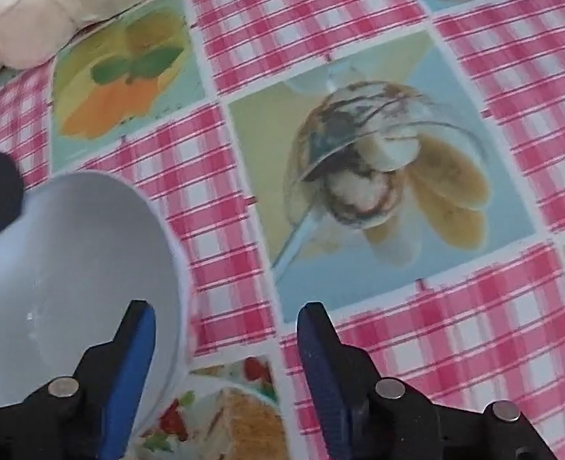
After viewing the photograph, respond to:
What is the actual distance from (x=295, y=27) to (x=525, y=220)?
15.5 centimetres

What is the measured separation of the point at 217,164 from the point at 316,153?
1.94 inches

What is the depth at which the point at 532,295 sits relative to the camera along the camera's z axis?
141mm

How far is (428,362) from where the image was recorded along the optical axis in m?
0.146

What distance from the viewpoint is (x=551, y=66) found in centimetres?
16.2

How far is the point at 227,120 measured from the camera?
200 millimetres

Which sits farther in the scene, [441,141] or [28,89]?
[28,89]

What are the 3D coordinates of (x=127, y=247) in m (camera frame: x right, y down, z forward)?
(-0.062, 0.007, 0.153)

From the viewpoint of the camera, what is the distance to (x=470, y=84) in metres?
0.172

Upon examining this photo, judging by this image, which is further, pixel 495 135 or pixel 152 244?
pixel 495 135

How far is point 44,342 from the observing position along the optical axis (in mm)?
160

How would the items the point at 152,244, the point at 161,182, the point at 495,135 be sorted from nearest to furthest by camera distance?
the point at 152,244 → the point at 495,135 → the point at 161,182

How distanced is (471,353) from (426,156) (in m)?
0.085

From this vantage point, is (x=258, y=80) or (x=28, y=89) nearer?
(x=258, y=80)

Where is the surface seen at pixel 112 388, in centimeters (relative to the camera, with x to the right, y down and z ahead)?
(-3.4, 3.3, 7.4)

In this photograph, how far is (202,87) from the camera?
211 millimetres

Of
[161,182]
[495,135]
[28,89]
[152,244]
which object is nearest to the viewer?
[152,244]

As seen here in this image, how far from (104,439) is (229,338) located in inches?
4.17

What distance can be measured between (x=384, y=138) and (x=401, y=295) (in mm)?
70

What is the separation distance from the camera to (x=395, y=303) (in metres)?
0.156

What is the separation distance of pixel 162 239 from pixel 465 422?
0.105m

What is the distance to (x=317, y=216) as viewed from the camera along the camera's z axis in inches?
6.87

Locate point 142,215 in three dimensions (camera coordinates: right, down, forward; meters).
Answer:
(-0.050, -0.005, 0.139)
